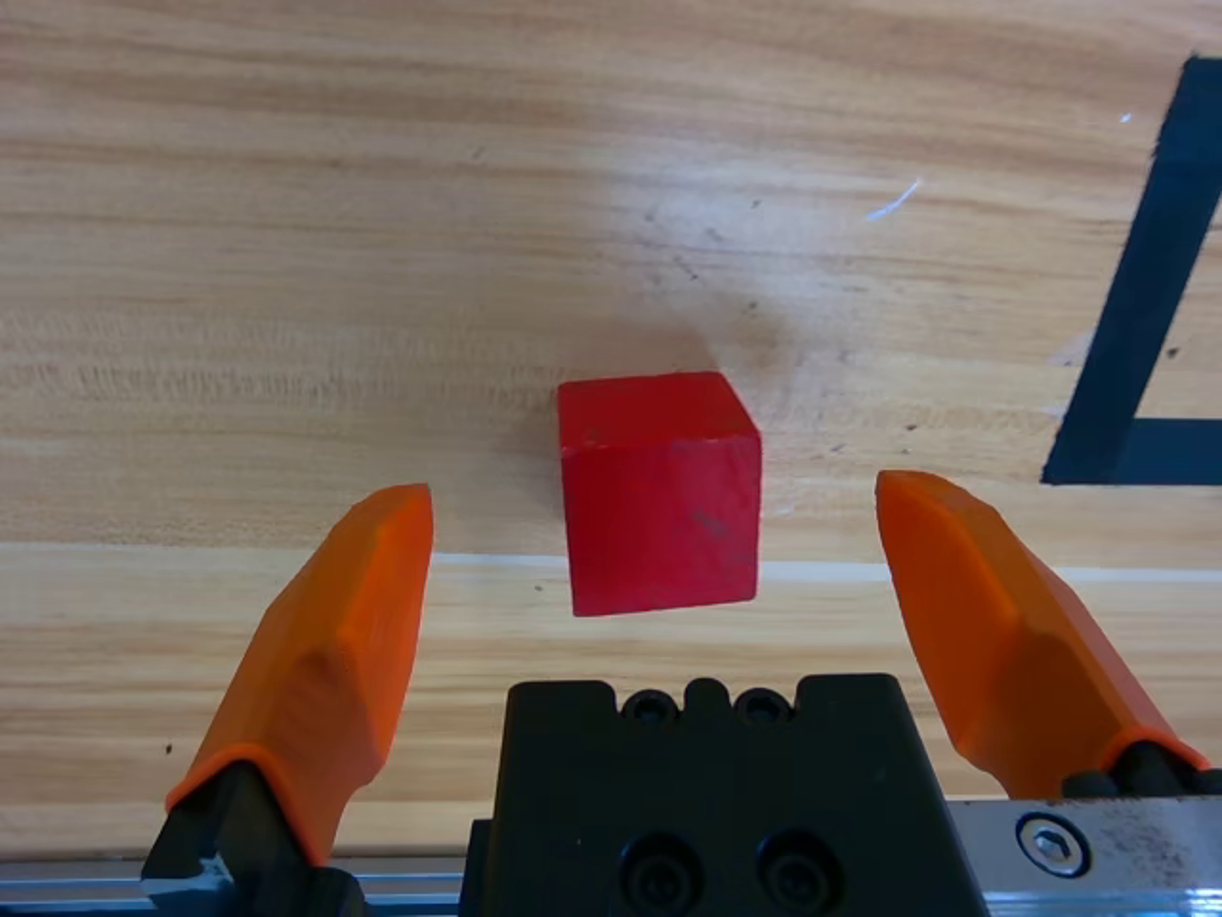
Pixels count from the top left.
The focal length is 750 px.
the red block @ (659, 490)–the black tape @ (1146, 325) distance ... 0.137 m
